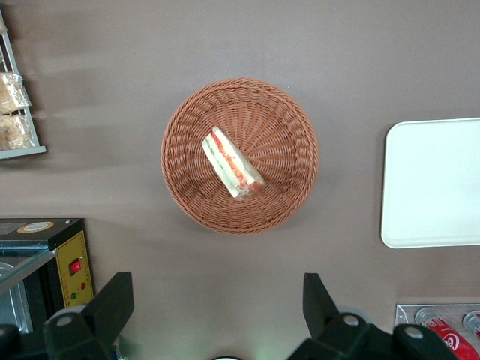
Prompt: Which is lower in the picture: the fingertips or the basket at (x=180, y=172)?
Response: The fingertips

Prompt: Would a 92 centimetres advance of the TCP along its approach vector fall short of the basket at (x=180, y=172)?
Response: No

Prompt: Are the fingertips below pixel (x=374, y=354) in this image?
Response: No

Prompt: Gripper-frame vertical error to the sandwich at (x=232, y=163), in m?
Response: 0.031 metres up

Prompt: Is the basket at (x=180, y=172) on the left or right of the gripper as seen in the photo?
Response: Left

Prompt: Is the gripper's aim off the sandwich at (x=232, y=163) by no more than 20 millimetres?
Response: No

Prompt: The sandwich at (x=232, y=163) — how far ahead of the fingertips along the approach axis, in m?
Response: 0.343 metres

